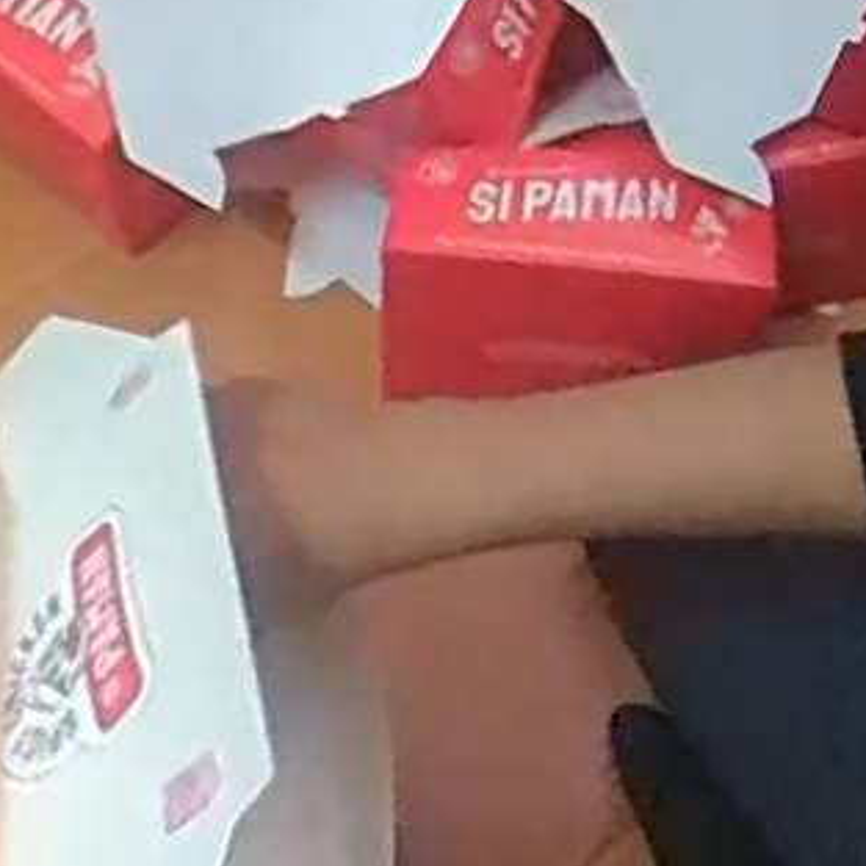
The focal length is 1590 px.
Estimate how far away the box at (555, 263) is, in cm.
71.9
